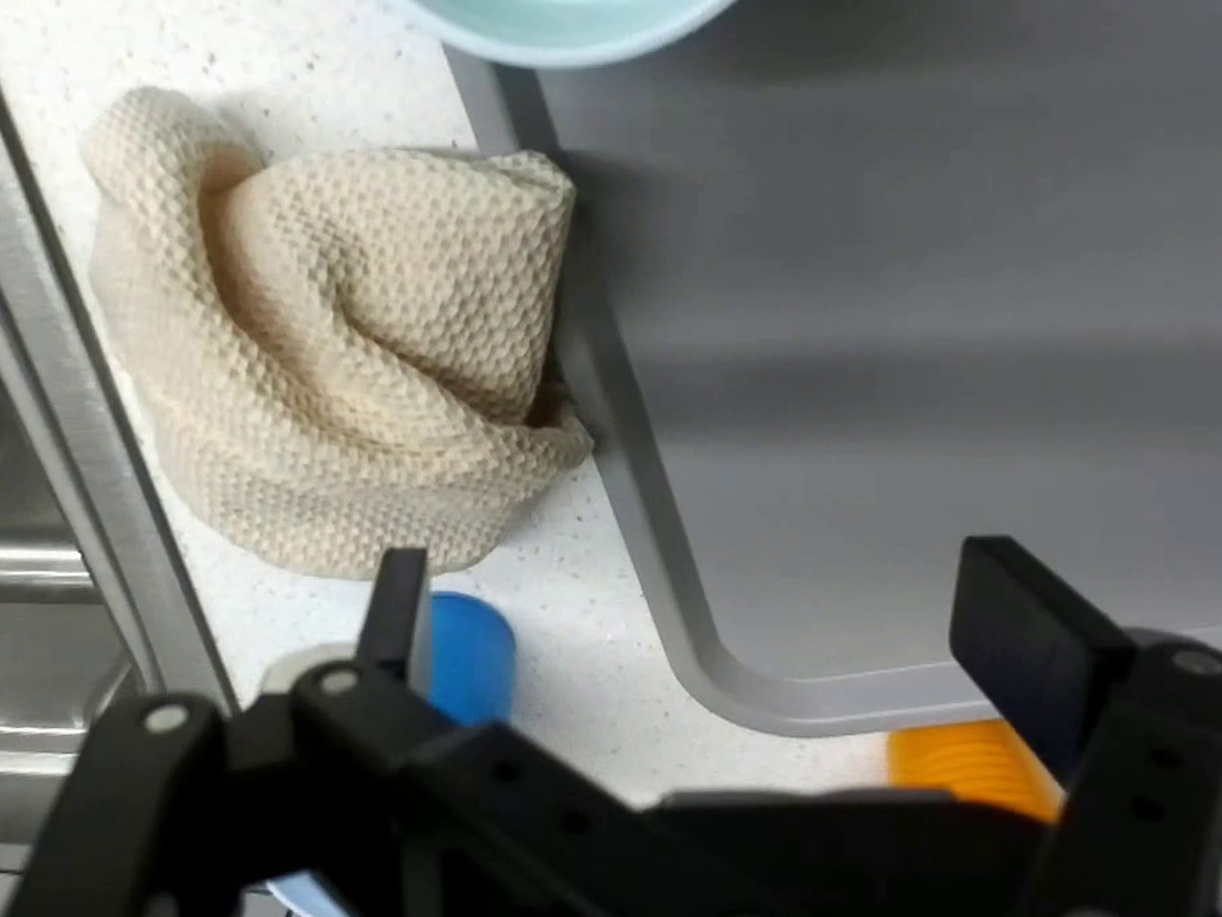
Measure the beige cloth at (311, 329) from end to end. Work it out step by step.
Real size ~ 13.9 cm
Opposite edges: (115, 343), (550, 313)
Size in pixels = sqrt((550 - 115)**2 + (343 - 313)**2) = 436 px
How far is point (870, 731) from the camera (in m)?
0.409
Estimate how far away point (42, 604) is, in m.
0.604
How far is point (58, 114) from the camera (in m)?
0.318
